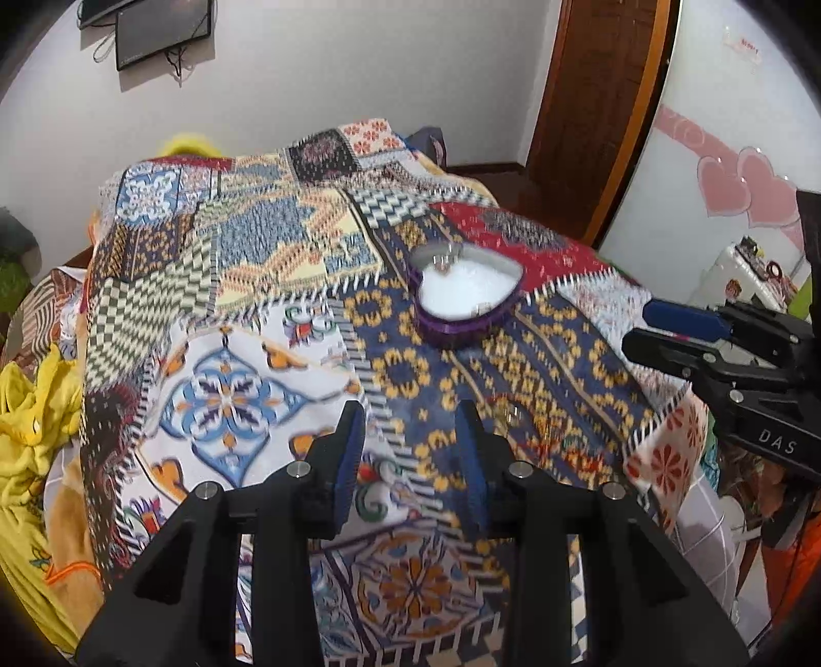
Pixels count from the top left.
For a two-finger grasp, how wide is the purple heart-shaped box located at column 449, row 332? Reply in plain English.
Something like 8.5 centimetres.
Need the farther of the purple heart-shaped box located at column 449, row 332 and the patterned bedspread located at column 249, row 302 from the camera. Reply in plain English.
The patterned bedspread.
